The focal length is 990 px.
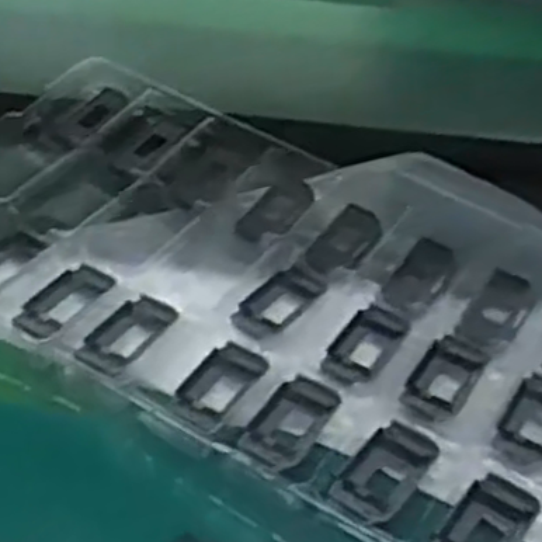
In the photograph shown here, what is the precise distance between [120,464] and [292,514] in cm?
10.5

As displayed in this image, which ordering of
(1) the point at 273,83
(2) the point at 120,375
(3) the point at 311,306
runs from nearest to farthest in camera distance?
(2) the point at 120,375 < (3) the point at 311,306 < (1) the point at 273,83

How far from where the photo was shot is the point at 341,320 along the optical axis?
668mm

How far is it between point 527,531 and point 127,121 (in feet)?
1.423

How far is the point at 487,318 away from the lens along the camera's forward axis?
2.286 ft

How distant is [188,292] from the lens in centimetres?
67.3

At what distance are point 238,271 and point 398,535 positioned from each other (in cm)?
22.7

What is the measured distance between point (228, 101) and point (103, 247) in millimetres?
336

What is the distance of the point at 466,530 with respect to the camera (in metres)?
0.552

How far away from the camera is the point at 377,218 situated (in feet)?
2.497

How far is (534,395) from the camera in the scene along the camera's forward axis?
25.20 inches

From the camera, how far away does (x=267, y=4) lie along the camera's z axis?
94.4 centimetres

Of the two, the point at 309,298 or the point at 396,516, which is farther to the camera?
the point at 309,298

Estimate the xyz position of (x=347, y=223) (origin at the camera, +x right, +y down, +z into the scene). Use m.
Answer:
(0.057, -0.036, 0.750)

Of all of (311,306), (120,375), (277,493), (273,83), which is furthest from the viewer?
(273,83)

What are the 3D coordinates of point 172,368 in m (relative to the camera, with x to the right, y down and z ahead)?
(-0.062, 0.060, 0.616)

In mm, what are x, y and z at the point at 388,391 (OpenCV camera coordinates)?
(72, 74, 628)

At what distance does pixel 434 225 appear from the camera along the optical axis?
2.428 ft

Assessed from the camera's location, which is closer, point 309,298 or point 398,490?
point 398,490

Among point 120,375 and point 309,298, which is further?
point 309,298

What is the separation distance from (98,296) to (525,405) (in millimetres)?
281

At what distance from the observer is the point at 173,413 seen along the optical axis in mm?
583

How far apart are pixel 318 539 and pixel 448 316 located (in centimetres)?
21.1
